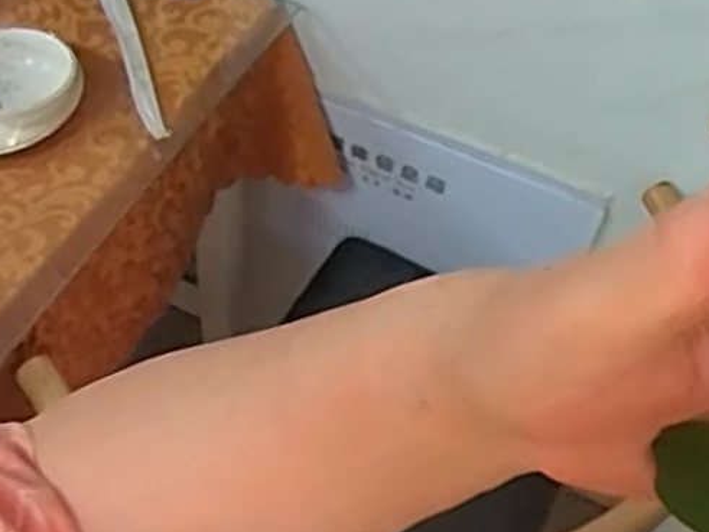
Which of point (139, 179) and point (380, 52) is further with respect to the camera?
point (380, 52)

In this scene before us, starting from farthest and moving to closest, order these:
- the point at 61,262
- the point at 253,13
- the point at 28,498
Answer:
the point at 253,13 → the point at 61,262 → the point at 28,498

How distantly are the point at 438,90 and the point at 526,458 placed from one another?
0.877 metres

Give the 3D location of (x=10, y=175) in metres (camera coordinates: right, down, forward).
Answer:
(-0.314, -0.083, 0.920)

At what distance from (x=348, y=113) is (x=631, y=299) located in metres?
1.007

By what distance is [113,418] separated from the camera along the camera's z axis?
1.137 ft

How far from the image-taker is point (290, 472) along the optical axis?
0.974ft

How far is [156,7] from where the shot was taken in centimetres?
110.4

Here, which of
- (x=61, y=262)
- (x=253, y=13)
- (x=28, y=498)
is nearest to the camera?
(x=28, y=498)

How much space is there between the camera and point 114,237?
95.6cm

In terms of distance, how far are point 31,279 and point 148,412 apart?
1.797 feet

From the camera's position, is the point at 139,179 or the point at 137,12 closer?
the point at 139,179

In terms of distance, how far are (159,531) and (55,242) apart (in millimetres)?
592

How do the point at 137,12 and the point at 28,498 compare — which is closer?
the point at 28,498

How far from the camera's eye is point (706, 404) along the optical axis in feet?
0.723

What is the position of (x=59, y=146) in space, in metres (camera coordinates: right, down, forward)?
(-0.277, -0.112, 0.945)

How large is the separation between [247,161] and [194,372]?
882 millimetres

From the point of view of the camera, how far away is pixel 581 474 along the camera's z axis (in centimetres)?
25.4

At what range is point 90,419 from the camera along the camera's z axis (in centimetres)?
35.4

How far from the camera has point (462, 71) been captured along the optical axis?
107.9 cm

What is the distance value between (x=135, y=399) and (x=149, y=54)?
0.786 metres

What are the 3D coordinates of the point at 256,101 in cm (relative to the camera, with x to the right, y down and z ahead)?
(-11.5, -19.2, 117.8)

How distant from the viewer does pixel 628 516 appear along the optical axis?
2.690 ft
